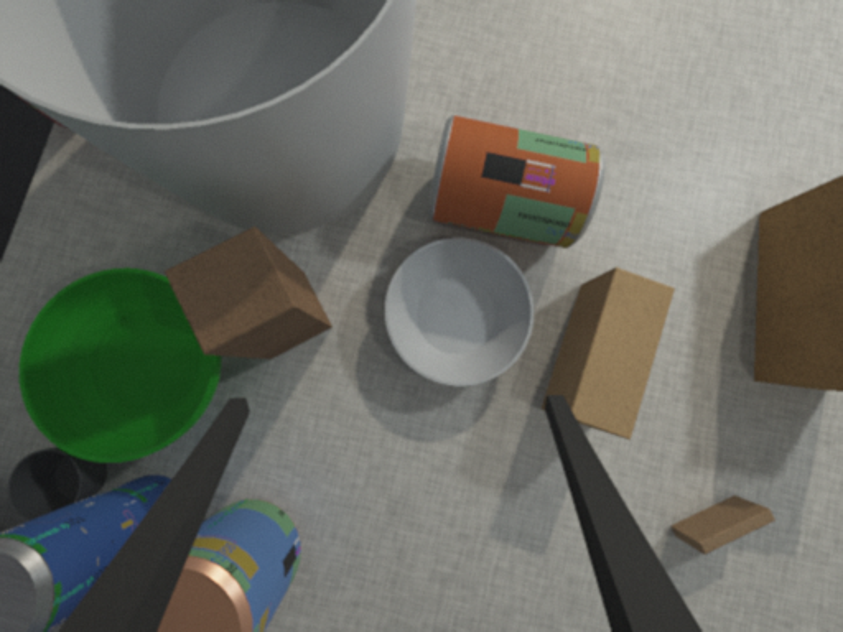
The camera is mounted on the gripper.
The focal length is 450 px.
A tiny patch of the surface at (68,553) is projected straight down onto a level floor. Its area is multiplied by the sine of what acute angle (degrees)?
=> 0
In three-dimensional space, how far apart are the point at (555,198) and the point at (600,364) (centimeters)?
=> 11
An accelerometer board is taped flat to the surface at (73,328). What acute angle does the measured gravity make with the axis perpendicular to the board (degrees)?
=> 52
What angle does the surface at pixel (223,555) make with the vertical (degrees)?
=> 0
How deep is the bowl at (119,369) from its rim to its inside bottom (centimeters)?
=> 4
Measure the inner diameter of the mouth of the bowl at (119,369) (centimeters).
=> 12
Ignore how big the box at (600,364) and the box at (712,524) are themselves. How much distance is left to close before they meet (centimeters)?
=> 9
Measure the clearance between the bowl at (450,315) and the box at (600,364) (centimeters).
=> 3
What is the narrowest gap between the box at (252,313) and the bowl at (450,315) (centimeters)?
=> 4
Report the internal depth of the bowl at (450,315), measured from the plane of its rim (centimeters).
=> 3
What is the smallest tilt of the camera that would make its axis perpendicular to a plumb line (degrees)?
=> 83
